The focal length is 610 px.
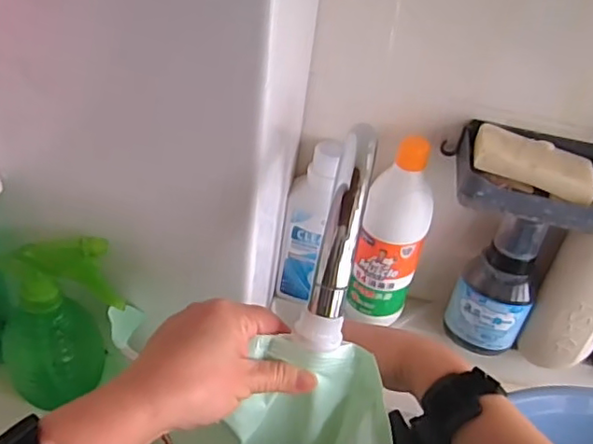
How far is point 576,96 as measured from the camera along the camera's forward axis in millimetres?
531

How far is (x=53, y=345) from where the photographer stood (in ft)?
1.655

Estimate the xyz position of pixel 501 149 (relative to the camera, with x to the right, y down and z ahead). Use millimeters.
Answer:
(174, -60, 512)

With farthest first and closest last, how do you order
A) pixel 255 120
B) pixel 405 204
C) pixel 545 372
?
pixel 545 372, pixel 405 204, pixel 255 120

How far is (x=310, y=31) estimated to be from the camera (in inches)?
20.79

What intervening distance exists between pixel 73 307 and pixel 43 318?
0.026 m

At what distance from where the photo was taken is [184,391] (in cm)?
31.8

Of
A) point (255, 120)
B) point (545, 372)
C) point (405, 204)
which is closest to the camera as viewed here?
point (255, 120)

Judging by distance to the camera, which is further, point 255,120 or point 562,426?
point 562,426

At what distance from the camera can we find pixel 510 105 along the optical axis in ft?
1.832

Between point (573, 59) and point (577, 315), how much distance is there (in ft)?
0.793

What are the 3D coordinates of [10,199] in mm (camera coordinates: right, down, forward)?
(-236, -17, 512)

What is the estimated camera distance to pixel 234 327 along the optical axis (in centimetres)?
35.5

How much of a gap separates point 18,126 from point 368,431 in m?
0.359

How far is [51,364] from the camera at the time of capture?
1.667 feet

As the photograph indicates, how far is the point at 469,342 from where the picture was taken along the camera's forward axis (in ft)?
2.099

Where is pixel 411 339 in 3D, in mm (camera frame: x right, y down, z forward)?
(86, 88, 443)

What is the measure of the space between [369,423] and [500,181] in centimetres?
24.9

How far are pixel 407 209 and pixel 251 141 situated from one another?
21.4 centimetres

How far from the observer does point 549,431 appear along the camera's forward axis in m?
0.583

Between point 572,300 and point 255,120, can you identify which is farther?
point 572,300

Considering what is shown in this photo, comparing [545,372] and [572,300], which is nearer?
[572,300]

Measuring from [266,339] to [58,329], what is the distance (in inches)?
8.56
